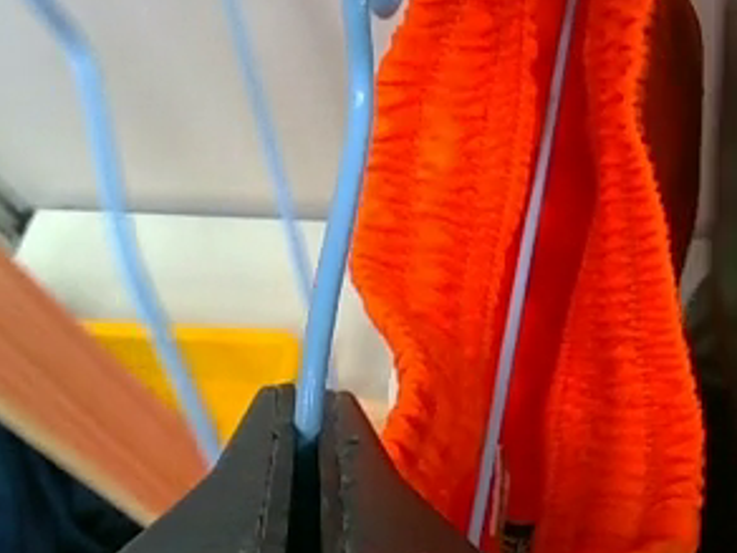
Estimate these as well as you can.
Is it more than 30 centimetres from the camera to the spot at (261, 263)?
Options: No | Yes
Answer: Yes
